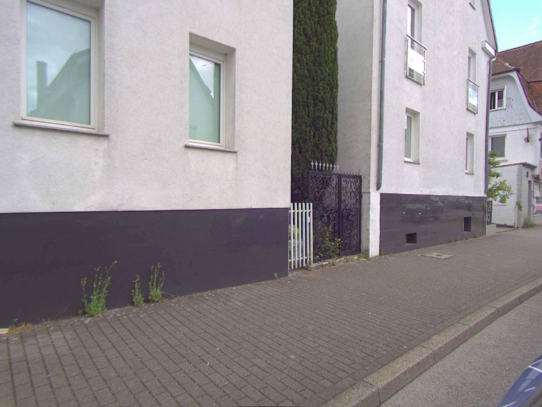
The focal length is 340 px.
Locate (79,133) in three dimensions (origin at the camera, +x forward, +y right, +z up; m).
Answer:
(3.67, -2.10, 0.74)

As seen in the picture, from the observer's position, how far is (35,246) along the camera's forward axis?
3382 mm

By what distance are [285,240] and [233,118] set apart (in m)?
2.13

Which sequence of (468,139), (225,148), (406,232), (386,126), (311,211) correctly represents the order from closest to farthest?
1. (225,148)
2. (311,211)
3. (386,126)
4. (406,232)
5. (468,139)

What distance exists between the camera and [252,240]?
5276 mm

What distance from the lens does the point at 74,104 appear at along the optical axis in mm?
3880

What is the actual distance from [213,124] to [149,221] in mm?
1797

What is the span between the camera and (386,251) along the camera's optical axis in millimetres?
8236

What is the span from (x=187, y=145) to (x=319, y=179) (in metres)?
3.41

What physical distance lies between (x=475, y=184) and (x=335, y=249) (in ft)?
27.5

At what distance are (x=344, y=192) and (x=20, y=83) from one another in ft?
21.6

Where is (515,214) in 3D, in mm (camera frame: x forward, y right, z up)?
(18499, 13400, -571)

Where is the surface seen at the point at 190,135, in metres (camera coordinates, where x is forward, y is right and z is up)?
(4.88, -1.16, 0.95)

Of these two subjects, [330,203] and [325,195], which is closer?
[325,195]

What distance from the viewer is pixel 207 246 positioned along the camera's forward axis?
4776 mm

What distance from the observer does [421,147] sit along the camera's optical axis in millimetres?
9458

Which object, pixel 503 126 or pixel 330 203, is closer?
pixel 330 203

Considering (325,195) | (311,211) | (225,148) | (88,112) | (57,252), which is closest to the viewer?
(57,252)

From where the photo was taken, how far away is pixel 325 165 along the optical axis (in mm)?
7129

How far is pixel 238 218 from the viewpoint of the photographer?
510 cm

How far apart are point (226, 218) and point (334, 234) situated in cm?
336

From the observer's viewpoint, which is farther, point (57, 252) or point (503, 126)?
point (503, 126)

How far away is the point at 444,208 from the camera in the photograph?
34.8 feet
